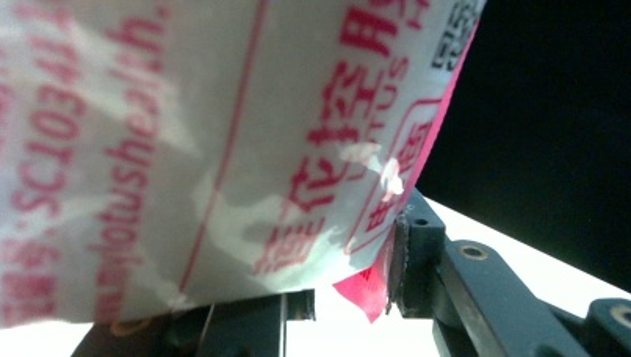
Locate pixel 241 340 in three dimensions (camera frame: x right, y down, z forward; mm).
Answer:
(-11, 25, 52)

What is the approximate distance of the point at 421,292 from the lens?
81 mm

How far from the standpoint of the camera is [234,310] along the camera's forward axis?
5.7 cm

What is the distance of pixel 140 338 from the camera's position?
53 mm

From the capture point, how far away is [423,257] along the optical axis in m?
0.078

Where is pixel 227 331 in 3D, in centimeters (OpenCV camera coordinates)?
(-1.4, 2.4, 5.3)

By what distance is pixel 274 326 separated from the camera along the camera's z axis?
0.054 meters

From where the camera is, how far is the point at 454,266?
69 millimetres

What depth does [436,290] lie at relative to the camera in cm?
7.8

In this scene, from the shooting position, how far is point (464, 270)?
6.7cm

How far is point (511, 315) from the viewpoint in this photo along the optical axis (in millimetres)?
55
